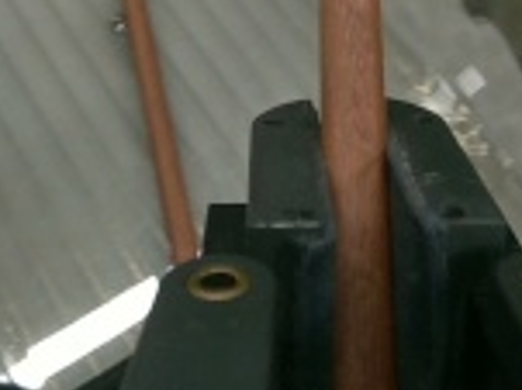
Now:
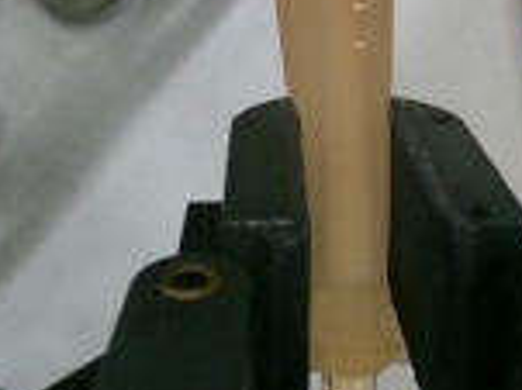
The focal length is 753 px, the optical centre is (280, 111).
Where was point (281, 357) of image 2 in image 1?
on the gripper
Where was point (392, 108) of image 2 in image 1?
on the gripper
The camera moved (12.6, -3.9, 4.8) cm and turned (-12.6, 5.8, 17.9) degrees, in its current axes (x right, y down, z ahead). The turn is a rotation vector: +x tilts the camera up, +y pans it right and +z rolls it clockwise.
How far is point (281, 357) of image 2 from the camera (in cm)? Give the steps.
In image 1: it moves with the camera, so can't triangulate
Depth by eye ≈ 7.5 cm
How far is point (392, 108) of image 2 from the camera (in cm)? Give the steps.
In image 1: it moves with the camera, so can't triangulate
Depth by eye ≈ 9.5 cm
